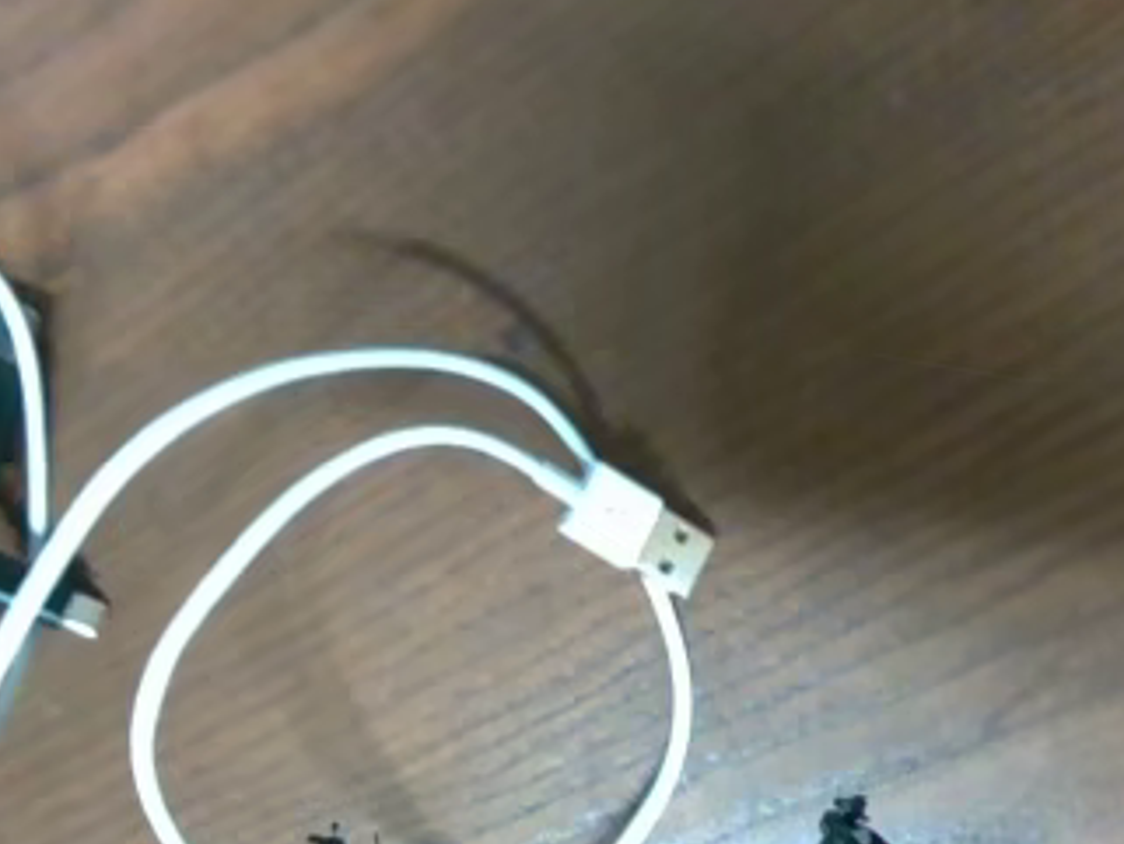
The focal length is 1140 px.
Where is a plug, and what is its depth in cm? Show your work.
Pixel: (625, 527)
Endpoints: (574, 497), (706, 563)
Size in pixels = √((706 - 574)² + (563 - 497)²) = 148 px
Real size ≈ 2.7 cm
Distance from the camera = focal length × real size / size in pixels = 1140 × 2.7 / 148 = 20.8 cm
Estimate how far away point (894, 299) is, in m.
0.195
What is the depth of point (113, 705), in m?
0.230
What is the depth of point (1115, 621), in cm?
18.5
